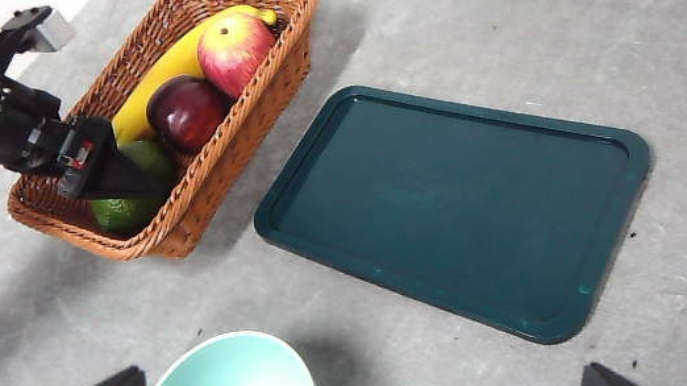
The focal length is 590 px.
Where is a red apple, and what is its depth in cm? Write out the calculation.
Location: (236, 52)
Edge pixels: (209, 81), (254, 14)
Apparent span = sqrt((254 - 209)^2 + (81 - 14)^2) = 81 px
Real span ≈ 6.9 cm
Distance = focal length * real span / apparent span = 590 * 6.9 / 81 = 50.3 cm
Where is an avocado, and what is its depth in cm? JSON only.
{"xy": [130, 206], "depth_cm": 47.1}
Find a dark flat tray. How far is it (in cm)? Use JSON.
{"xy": [452, 208], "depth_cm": 42.7}
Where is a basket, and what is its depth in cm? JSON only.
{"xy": [228, 138], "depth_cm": 45.9}
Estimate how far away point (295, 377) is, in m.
0.376
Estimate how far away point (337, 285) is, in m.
0.432
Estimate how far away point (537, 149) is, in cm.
42.7
